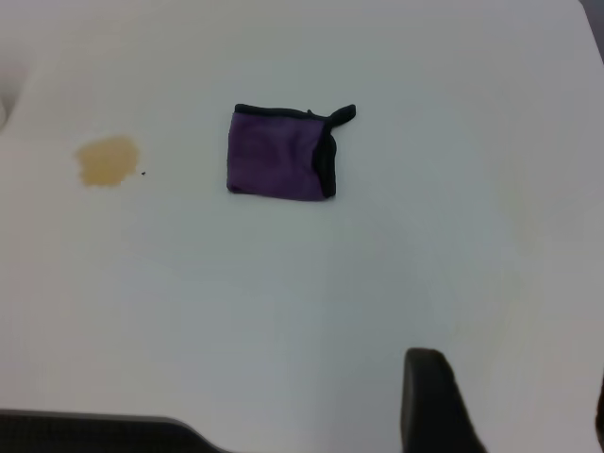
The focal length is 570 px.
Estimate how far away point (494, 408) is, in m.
0.481
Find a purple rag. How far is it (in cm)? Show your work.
Position in the image: (280, 154)
Opposite edges: (228, 152), (335, 152)
Size in pixels = 335 - 228 = 107 px
Physical size ≈ 11.4 cm
Depth = focal length * physical size / size in pixels = 570 * 11.4 / 107 = 60.7 cm
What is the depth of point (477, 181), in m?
0.600
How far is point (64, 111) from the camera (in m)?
0.637
